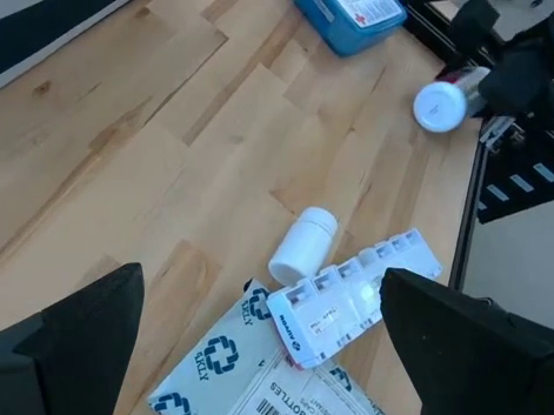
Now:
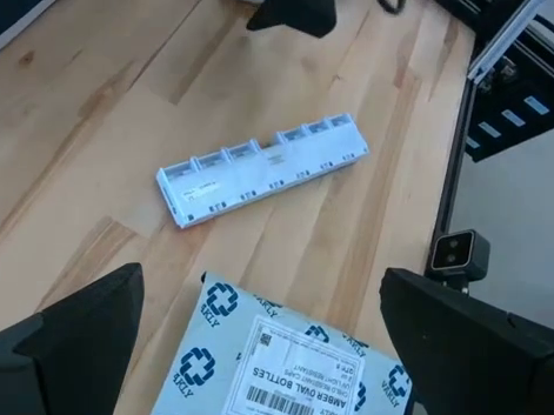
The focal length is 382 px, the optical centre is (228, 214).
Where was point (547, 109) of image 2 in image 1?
out of view
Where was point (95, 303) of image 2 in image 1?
on the gripper
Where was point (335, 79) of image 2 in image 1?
[350, 131]
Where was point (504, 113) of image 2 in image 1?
[512, 177]
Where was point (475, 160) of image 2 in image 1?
[482, 222]
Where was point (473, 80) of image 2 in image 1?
[485, 143]
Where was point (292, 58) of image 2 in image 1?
[308, 107]
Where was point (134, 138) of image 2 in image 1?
[144, 175]
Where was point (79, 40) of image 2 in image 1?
[98, 74]
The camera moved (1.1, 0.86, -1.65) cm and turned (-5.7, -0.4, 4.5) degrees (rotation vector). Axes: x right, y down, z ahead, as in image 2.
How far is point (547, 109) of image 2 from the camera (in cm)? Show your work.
Same point in image 1: out of view, so can't triangulate
Estimated depth ≈ 66.3 cm
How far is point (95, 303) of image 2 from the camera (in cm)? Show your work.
Same point in image 1: it moves with the camera, so can't triangulate
Estimated depth ≈ 7.8 cm
